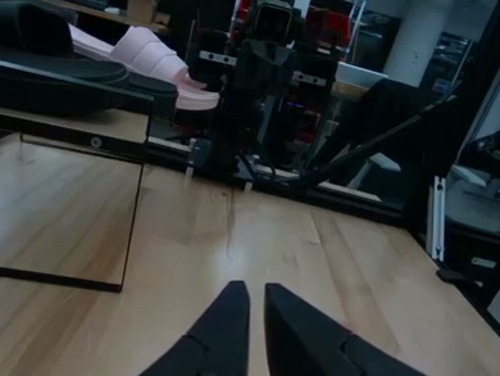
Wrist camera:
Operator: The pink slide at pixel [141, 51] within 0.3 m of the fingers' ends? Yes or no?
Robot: no
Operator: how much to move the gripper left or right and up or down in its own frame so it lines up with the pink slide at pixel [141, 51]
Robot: left: 0.102 m, up: 0.091 m
